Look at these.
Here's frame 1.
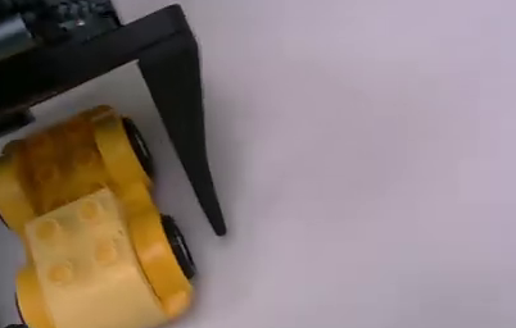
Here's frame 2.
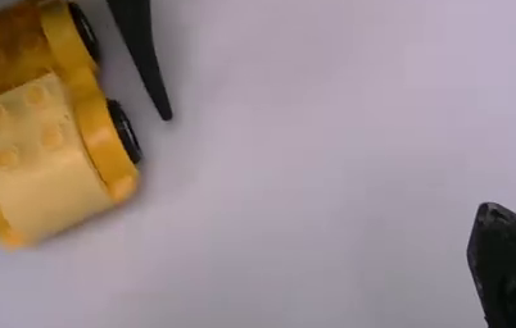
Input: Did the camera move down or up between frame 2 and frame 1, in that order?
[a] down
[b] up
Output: b
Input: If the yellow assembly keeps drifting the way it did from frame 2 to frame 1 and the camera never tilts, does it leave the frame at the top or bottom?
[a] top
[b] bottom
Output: b
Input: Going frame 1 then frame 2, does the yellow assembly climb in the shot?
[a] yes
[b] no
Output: a
